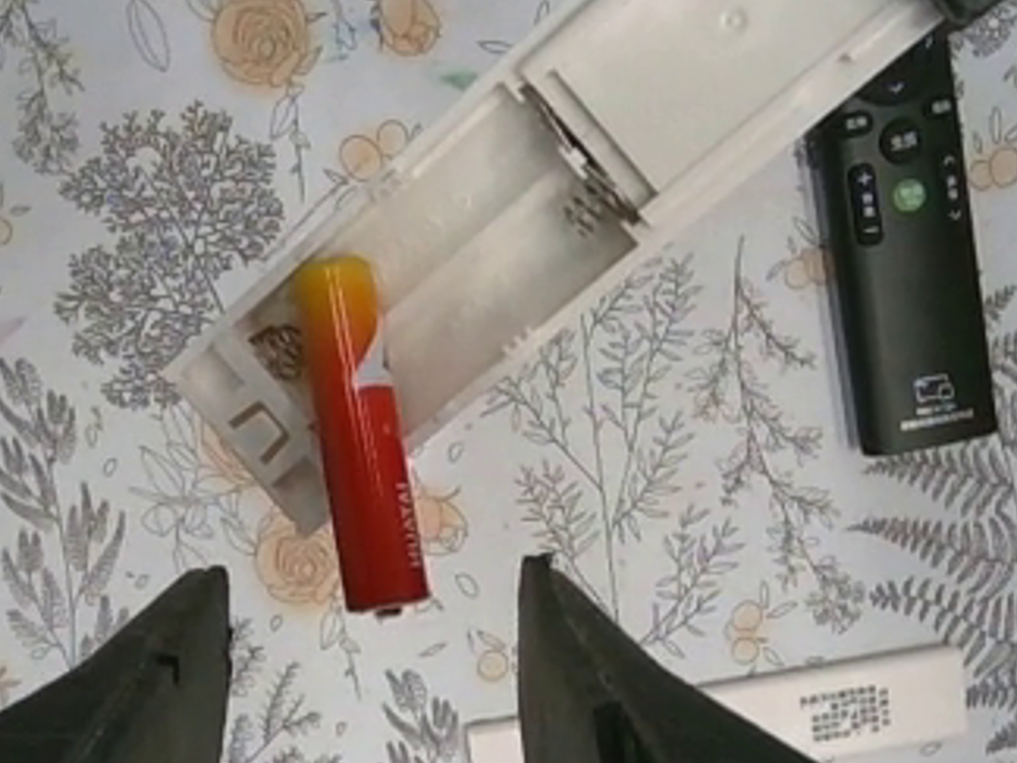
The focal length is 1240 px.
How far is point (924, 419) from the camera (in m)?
0.346
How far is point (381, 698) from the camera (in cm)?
36.5
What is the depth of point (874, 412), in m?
0.347
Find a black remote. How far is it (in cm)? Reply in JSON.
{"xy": [902, 265], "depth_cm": 34.0}
